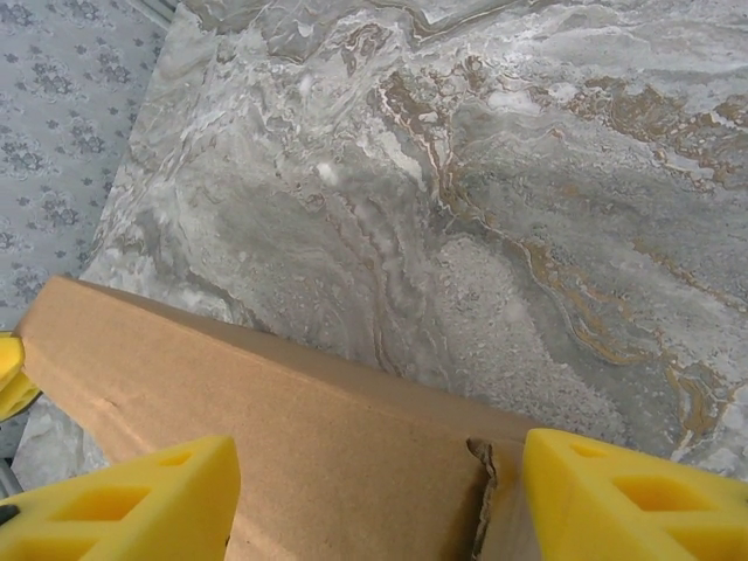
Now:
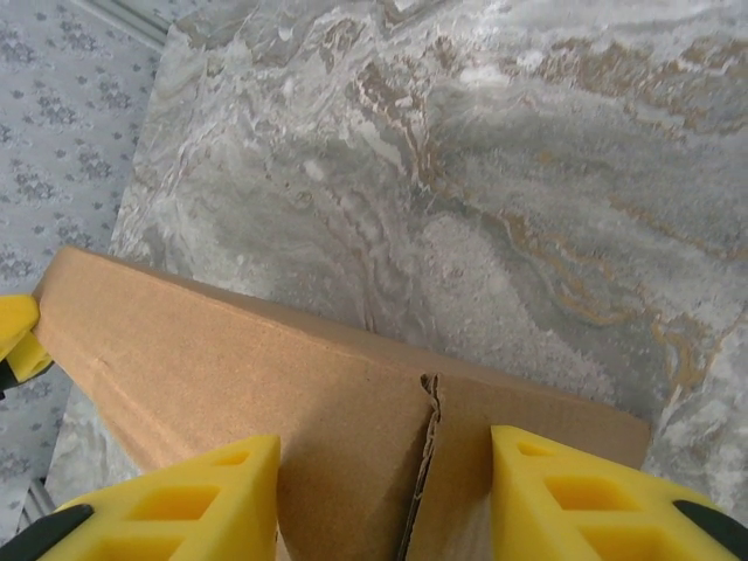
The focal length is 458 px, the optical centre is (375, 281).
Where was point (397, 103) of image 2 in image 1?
[421, 117]
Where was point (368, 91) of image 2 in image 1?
[391, 101]
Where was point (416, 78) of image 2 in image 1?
[443, 95]
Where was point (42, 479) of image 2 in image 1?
[8, 460]
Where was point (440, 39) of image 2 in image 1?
[470, 58]
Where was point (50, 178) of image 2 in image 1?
[40, 149]
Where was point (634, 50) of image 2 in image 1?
[668, 98]
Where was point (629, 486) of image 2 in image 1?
on the gripper
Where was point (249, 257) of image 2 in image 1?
[252, 255]
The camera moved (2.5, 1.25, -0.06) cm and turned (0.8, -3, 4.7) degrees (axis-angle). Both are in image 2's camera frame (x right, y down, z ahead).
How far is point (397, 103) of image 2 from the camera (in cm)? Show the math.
In image 1: (421, 117)
Lens distortion: small
Corrected for the turn = (421, 117) rotated by (-0.8, 3, -4.7) degrees = (432, 119)
Parallax in x = 432 - 397 = 35 px
Pixels from centre = 432 - 375 = 57 px
Depth = (focal length · move right - pixels from centre · move ahead) / parallax = (458 · 2.5 - 57 · (-0.06)) / 35 = (1145 - (-3.42)) / 35 = 1148.42 / 35 = 32.8 cm
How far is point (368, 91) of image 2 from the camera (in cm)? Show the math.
In image 1: (391, 101)
Lens distortion: small
Corrected for the turn = (391, 101) rotated by (-0.8, 3, -4.7) degrees = (400, 106)
Parallax in x = 400 - 368 = 32 px
Pixels from centre = 400 - 375 = 25 px
Depth = (focal length · move right - pixels from centre · move ahead) / parallax = (458 · 2.5 - 25 · (-0.06)) / 32 = (1145 - (-1.5)) / 32 = 1146.5 / 32 = 35.8 cm
